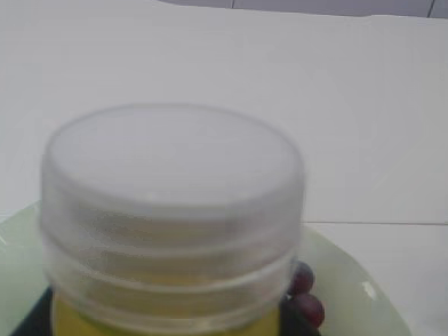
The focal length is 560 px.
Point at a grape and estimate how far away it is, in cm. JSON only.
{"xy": [305, 304], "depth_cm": 27.2}
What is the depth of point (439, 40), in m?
0.896
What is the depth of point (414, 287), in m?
0.384
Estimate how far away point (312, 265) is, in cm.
31.9
